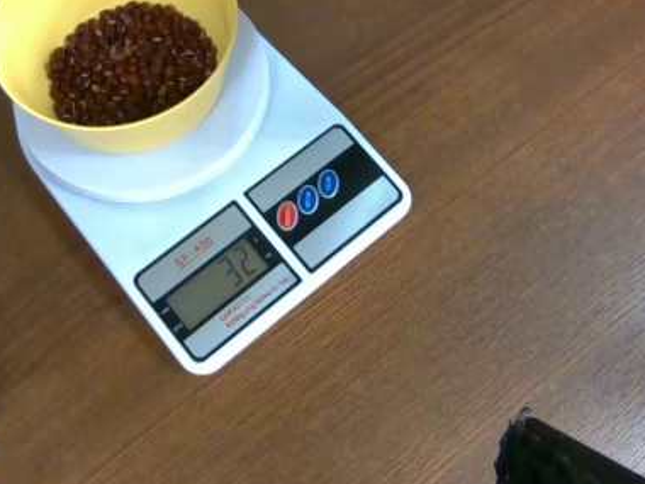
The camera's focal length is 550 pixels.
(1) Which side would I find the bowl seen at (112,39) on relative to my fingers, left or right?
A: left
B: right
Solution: A
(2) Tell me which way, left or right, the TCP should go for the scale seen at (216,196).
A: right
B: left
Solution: B
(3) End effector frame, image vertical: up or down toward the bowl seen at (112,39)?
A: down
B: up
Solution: B
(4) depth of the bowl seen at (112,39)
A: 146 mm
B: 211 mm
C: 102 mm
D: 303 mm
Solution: D
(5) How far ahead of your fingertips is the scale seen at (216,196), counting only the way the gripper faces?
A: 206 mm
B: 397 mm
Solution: A
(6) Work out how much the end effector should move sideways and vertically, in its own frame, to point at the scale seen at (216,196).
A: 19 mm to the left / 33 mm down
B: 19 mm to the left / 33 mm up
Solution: A
